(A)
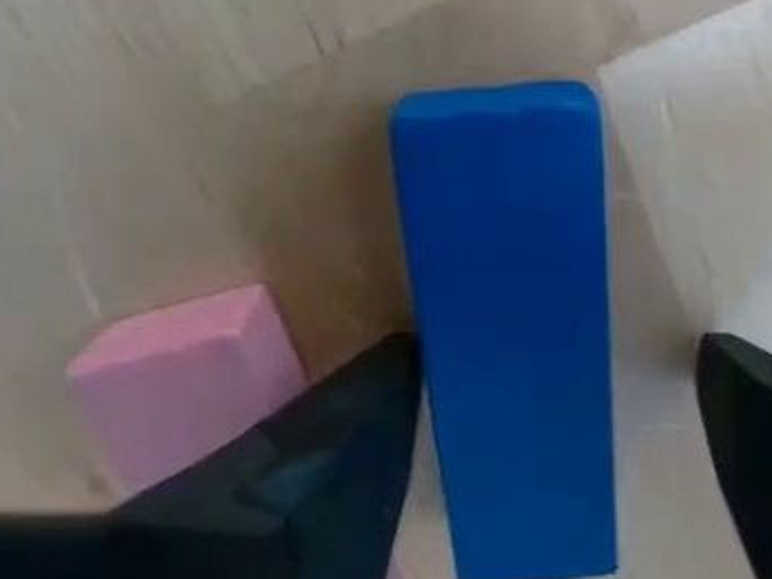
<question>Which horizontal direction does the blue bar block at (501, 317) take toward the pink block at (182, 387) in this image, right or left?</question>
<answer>left</answer>
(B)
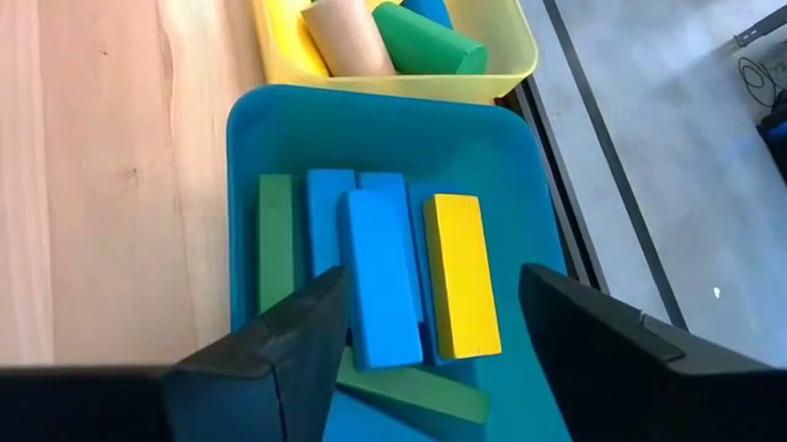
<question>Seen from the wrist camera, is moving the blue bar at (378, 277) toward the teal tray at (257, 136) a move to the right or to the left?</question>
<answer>left</answer>
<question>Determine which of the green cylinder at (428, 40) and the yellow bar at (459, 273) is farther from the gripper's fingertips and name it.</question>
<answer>the green cylinder</answer>
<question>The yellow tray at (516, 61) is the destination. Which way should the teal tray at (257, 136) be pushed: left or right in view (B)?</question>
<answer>right</answer>
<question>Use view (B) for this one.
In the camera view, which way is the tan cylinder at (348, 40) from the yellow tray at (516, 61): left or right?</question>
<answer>left</answer>
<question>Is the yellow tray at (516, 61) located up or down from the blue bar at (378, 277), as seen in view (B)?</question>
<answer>up</answer>
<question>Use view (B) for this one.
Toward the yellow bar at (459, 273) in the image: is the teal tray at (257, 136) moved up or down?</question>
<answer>down</answer>
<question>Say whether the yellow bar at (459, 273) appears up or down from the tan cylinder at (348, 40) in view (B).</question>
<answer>down</answer>
